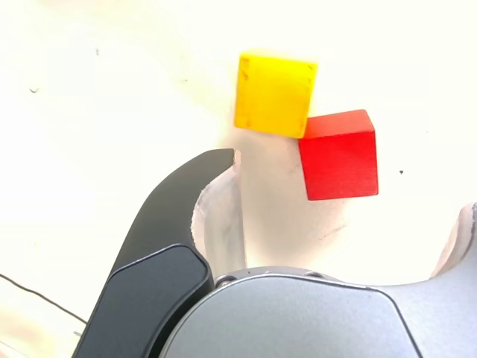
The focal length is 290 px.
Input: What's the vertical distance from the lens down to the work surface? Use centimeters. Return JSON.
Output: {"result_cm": 19.5}
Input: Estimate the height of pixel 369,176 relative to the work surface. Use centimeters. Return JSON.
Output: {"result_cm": 4.0}
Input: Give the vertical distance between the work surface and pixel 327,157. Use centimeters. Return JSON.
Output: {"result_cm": 3.9}
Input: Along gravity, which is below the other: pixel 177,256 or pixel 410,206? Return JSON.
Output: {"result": "pixel 410,206"}
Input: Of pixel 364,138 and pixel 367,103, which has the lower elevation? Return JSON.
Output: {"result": "pixel 367,103"}
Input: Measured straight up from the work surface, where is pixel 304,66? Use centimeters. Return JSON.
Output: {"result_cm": 3.9}
